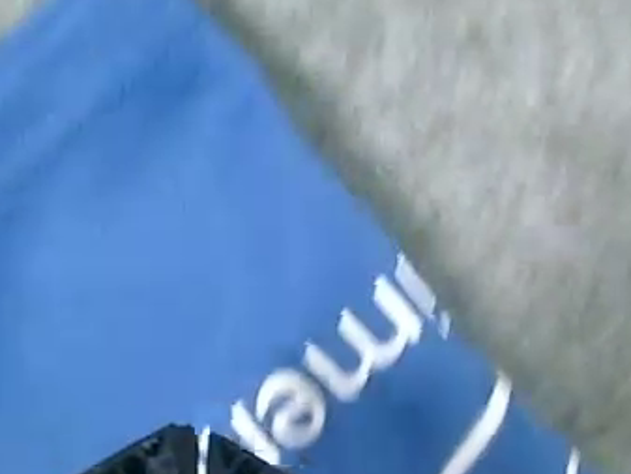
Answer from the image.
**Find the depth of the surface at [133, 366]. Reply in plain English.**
The surface at [133, 366] lies at roughly 173 mm from the camera.

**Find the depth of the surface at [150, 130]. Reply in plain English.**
The surface at [150, 130] lies at roughly 170 mm from the camera.

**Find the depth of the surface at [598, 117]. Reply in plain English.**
The surface at [598, 117] lies at roughly 188 mm from the camera.

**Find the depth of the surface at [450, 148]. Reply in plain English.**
The surface at [450, 148] lies at roughly 184 mm from the camera.

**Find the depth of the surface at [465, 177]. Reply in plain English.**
The surface at [465, 177] lies at roughly 185 mm from the camera.

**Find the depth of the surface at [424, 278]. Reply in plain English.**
The surface at [424, 278] lies at roughly 186 mm from the camera.

